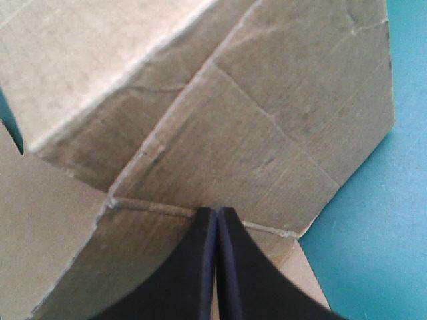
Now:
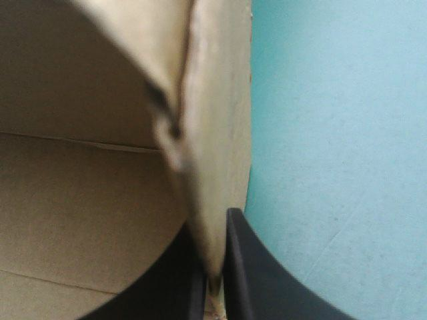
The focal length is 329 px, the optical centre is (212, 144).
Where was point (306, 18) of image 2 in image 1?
out of view
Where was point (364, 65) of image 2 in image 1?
out of view
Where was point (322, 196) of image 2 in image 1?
out of view
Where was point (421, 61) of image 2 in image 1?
out of view
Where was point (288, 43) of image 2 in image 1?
out of view
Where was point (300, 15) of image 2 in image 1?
out of view
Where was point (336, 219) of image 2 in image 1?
out of view
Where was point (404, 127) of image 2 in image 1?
out of view
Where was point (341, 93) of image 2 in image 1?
out of view
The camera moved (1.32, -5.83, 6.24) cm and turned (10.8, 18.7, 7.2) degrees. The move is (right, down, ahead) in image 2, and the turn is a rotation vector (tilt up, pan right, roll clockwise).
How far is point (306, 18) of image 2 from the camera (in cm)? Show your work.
Same point in image 1: out of view, so can't triangulate
Estimated depth ~ 29.2 cm
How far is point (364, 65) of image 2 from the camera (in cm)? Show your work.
Same point in image 1: out of view, so can't triangulate
Estimated depth ~ 26.0 cm
